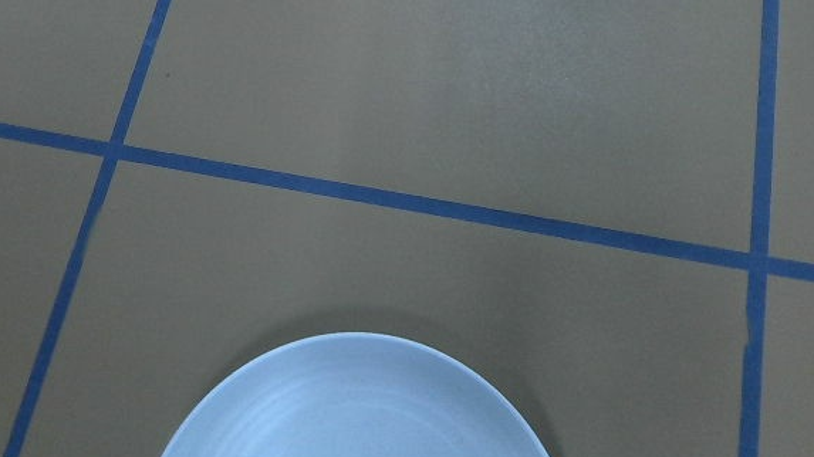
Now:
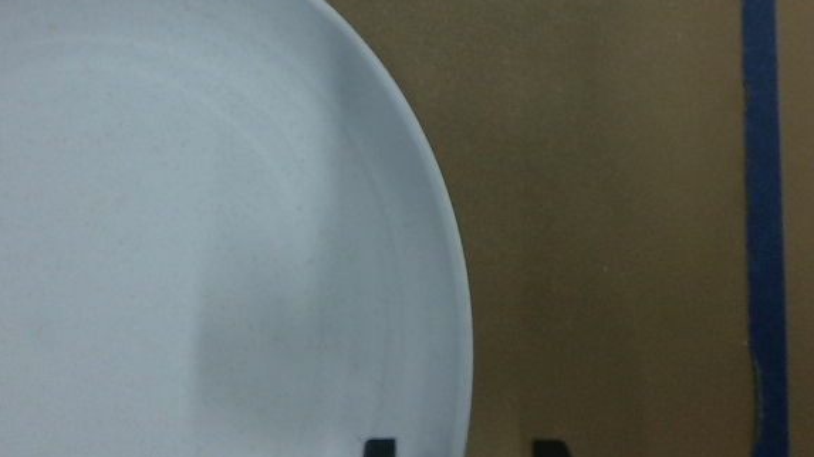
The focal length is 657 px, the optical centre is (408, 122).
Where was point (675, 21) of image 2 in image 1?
[702, 418]
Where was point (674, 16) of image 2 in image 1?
[702, 415]
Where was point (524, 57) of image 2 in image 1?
[617, 428]
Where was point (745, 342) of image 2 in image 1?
out of view
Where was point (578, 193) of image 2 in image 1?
out of view
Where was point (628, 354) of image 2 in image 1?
out of view
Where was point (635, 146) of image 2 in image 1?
out of view
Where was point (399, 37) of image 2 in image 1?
[548, 407]
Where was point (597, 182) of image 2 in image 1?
out of view
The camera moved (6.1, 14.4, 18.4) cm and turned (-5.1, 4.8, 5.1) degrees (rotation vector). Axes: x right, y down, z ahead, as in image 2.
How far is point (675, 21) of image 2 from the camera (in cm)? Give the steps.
Same point in image 1: (702, 418)
Lens distortion: small
Corrected for the turn = (702, 418) rotated by (5.1, -4.8, -5.1) degrees = (651, 319)
Parallax in y = 319 - 21 = 298 px
Pixels from centre = 319 - 122 = 197 px
Depth = (focal length * move down - pixels from centre * move ahead) / parallax = (657 * 14.4 - 197 * 18.4) / 298 = (9460.8 - 3624.8) / 298 = 5836 / 298 = 19.6 cm
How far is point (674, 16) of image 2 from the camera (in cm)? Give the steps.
Same point in image 1: (702, 415)
Lens distortion: small
Corrected for the turn = (702, 415) rotated by (5.1, -4.8, -5.1) degrees = (650, 316)
Parallax in y = 316 - 16 = 300 px
Pixels from centre = 316 - 122 = 194 px
Depth = (focal length * move down - pixels from centre * move ahead) / parallax = (657 * 14.4 - 194 * 18.4) / 300 = (9460.8 - 3569.6) / 300 = 5891.2 / 300 = 19.6 cm
